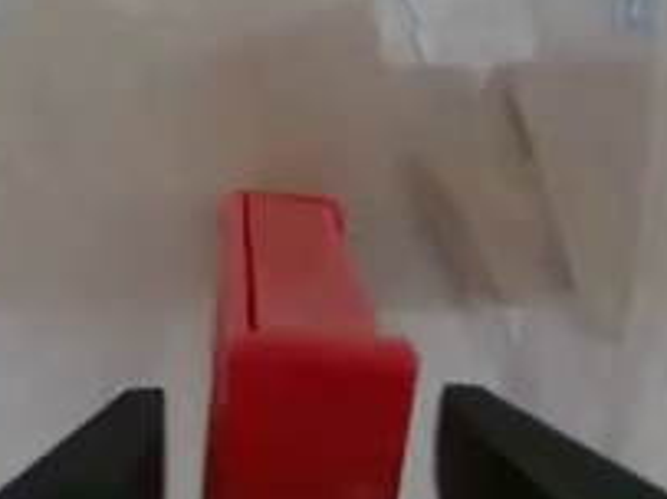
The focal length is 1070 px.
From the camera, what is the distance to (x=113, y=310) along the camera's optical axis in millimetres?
155

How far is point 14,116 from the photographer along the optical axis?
0.483 feet

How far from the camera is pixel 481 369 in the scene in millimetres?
162

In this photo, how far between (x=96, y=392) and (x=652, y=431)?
8.4cm

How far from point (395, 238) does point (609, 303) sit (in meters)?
0.03

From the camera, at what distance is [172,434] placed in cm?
16.0

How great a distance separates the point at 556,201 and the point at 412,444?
1.65 inches

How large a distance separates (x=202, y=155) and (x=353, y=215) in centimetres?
2.3

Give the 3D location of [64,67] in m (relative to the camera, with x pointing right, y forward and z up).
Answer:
(-0.038, 0.146, 0.026)

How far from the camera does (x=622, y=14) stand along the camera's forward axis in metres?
0.15

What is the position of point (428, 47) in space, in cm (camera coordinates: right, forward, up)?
(1.3, 15.0, 2.8)

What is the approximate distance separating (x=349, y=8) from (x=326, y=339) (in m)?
0.07

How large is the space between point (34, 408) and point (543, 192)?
8.2cm

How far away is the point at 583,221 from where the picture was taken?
158mm

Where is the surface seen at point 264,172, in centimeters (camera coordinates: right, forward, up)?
(-1.0, 15.2, 1.1)

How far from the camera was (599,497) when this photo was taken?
0.08m

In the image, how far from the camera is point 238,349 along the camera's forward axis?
9.1cm

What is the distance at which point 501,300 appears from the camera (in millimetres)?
160
